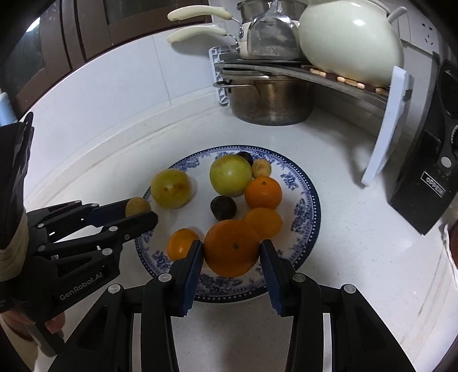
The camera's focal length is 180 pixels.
### Would the orange at column 231, row 243 go between two walls 0.07 meters apart?
yes

### Estimate the camera's range to the plate at column 299, row 212.
about 0.175 meters

### Is the pot at column 263, row 98 farther from the camera than the orange at column 231, row 243, or is it the other way around?
the pot

